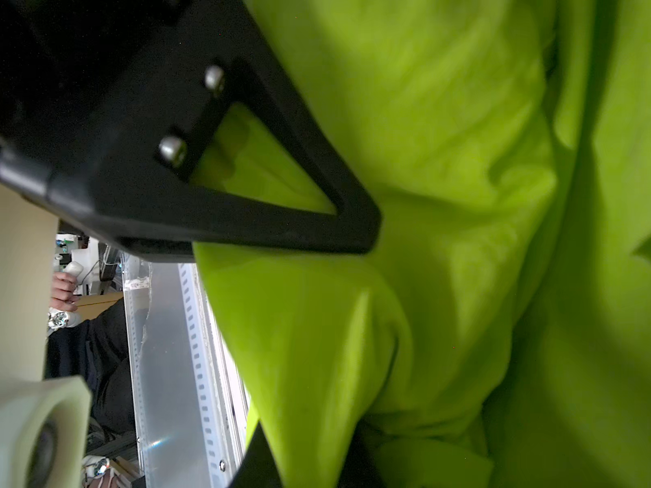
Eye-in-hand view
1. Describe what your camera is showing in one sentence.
A black gripper jaw is up against a large piece of bright lime-green fabric, with a metal frame and a person in dark clothing partly visible in the background on the left.
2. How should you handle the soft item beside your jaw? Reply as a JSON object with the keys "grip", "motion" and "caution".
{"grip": "pinch a fold of the fabric firmly", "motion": "lift slowly and smoothly", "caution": "avoid snagging the cloth on the jaw or the metal frame"}
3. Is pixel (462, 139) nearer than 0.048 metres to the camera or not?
no
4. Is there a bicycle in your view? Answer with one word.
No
